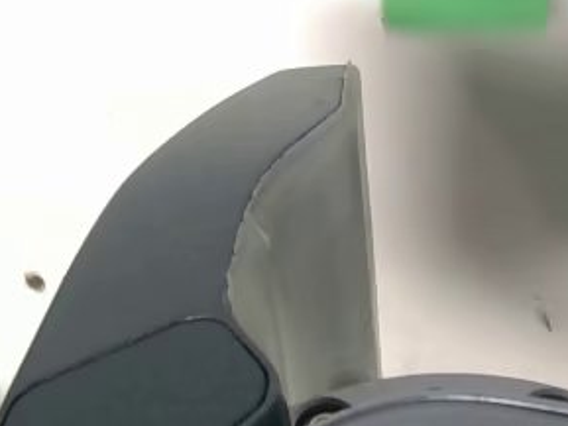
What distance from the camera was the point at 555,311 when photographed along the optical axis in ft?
0.889

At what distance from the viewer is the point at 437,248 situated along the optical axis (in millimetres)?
267

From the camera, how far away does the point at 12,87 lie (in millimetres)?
271

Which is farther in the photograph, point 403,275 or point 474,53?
point 403,275

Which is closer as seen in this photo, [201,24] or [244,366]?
[244,366]

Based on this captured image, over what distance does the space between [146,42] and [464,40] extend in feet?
0.336

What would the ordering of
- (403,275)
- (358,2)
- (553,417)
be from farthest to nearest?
(403,275) → (358,2) → (553,417)

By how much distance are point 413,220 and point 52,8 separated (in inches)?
5.48

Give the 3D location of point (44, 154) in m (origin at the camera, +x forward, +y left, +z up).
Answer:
(0.283, 0.086, 0.022)

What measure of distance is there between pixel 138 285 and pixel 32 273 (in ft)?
0.816

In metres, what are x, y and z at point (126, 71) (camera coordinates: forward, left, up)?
(0.258, 0.052, 0.047)

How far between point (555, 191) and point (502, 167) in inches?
0.76

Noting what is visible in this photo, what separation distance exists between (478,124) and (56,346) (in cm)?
18.7

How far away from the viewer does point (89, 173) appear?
0.283 m

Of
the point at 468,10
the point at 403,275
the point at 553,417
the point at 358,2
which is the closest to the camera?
the point at 553,417

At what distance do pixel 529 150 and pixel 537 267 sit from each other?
1.83 inches

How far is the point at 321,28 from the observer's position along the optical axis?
0.234 metres

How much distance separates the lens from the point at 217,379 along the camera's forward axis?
0.071 metres

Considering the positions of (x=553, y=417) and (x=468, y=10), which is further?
(x=468, y=10)

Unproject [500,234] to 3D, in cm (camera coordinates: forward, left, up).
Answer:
(25.9, -7.4, -0.7)

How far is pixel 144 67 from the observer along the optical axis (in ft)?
0.838

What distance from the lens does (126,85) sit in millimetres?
261

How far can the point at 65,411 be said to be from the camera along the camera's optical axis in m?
0.071
